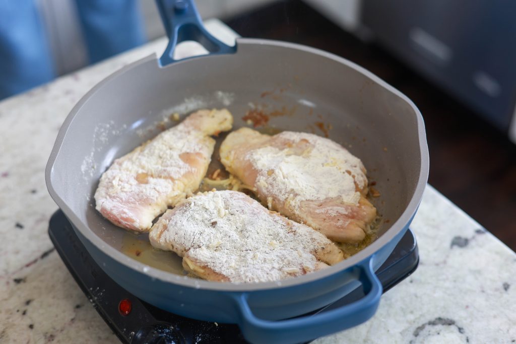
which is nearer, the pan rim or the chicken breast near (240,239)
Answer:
pan rim
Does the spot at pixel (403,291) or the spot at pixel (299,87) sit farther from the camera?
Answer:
spot at pixel (299,87)
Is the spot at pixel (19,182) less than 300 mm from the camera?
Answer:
no
